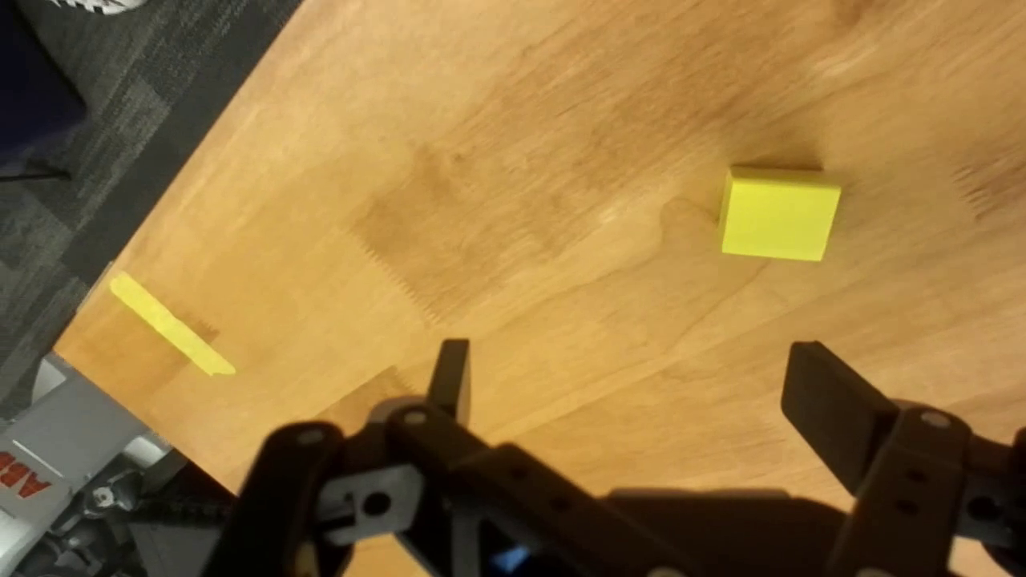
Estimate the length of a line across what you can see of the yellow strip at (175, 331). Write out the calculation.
True span ~ 9.0 cm
Opposite edges: (112, 277), (226, 375)
Apparent span = sqrt((226 - 112)**2 + (375 - 277)**2) = 150 px
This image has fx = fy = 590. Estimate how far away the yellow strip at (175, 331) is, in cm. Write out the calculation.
Distance from the camera = focal length * true span / apparent span = 590 * 9.0 / 150 = 35.4 cm
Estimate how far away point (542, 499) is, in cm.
8.5
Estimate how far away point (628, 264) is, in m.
0.261
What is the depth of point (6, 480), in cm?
130.9
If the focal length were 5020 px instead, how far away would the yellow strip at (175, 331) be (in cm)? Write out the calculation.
Distance from the camera = focal length * true span / apparent span = 5020 * 9.0 / 150 = 301.2 cm
